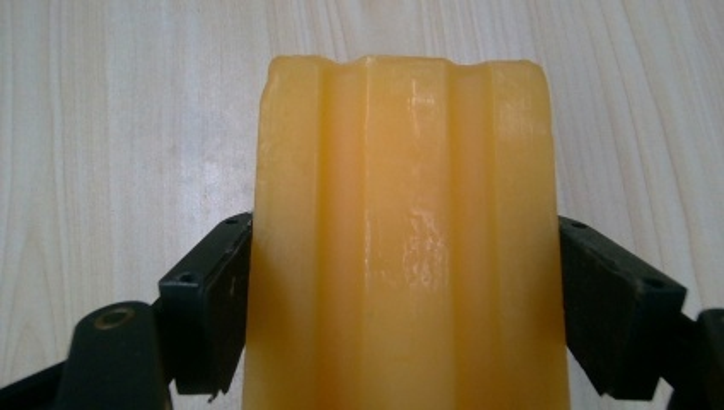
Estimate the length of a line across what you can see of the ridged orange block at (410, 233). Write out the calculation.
Physical size ≈ 6.6 cm
Opposite edges: (255, 233), (557, 233)
Size in the image = 557 − 255 = 302 px
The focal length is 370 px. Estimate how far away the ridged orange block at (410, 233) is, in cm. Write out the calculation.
Distance from the camera = focal length × physical size / size in the image = 370 × 6.6 / 302 = 8.1 cm
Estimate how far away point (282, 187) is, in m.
0.082
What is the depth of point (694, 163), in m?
0.177
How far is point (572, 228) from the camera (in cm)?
8.4
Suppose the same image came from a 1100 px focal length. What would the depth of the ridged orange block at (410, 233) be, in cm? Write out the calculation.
Distance from the camera = focal length × physical size / size in the image = 1100 × 6.6 / 302 = 24.0 cm
